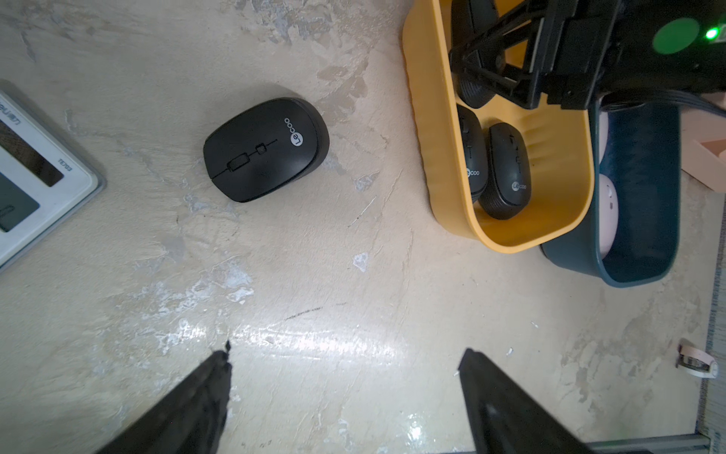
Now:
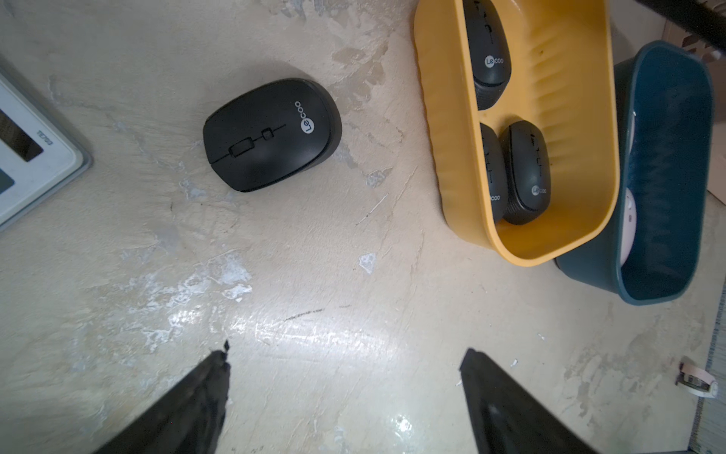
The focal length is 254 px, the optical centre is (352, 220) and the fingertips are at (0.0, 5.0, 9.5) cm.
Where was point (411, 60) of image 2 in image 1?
[392, 71]
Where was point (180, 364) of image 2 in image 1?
[190, 364]
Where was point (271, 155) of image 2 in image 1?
[265, 167]
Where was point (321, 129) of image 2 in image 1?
[310, 141]
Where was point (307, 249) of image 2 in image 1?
[304, 252]
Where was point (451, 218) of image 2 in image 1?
[438, 212]
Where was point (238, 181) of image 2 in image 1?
[237, 193]
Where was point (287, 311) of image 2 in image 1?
[287, 310]
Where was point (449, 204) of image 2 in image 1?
[436, 198]
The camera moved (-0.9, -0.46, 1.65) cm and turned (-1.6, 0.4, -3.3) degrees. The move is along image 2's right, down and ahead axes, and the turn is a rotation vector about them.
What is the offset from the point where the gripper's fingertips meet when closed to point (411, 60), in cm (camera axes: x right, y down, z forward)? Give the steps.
In image 1: (392, 71)
Lens distortion: small, but non-square pixels can throw off triangulation
Depth by eye ≈ 22.9 cm
Right of the camera ≈ 5.3 cm
Down from the camera ≈ -13.5 cm
From the fingertips = (right, down, depth) - fingertips = (5.3, -13.5, 22.9) - (0.0, 5.0, 9.5) = (5.3, -18.5, 13.4) cm
Is that point where the fingertips would close? no
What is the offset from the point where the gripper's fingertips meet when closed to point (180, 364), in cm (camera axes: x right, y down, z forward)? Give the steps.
In image 1: (190, 364)
Lens distortion: small
Corrected for the turn = (190, 364) rotated by (1.6, -0.4, 3.3) degrees = (182, 346)
Parallax in y = 346 - 364 = -18 px
Pixels from centre = 346 - 220 = 126 px
Depth = (focal length × move down - pixels from centre × move ahead) / parallax = (254 × (-0.46) - 126 × 1.65) / (-18) = (-116.84 - 207.9) / (-18) = -324.74 / (-18) = 18.0 cm
Right of the camera ≈ -12.1 cm
Down from the camera ≈ 9.5 cm
From the fingertips = (right, down, depth) - fingertips = (-12.1, 9.5, 18.0) - (0.0, 5.0, 9.5) = (-12.1, 4.5, 8.5) cm
Is that point where the fingertips would close? no
